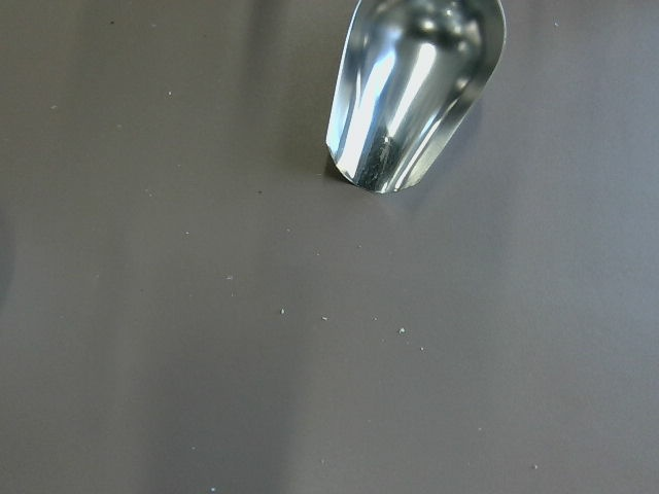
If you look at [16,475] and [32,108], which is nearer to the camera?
[16,475]

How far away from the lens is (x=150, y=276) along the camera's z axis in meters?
0.33

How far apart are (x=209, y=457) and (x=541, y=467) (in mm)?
216

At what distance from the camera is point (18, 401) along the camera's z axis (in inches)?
12.47

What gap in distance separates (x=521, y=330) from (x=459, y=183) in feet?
0.35

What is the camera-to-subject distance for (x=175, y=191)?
33.1 centimetres

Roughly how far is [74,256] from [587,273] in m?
0.35

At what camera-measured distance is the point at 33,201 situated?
0.33 meters

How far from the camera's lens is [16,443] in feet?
1.03

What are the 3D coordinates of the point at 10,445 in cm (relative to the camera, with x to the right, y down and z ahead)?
(-21.2, 13.3, 31.4)

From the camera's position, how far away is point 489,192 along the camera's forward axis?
12.91 inches

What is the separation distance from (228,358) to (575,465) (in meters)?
0.24

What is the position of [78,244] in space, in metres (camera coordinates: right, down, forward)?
(-0.173, -0.001, 0.327)

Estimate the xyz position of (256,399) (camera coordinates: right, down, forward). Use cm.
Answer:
(-4.9, 10.2, 31.5)

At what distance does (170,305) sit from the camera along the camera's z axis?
322 mm

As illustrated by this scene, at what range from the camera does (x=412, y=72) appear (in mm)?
318

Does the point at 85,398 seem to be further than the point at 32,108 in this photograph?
No

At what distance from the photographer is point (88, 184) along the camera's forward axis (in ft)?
1.09

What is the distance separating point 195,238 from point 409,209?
149 millimetres
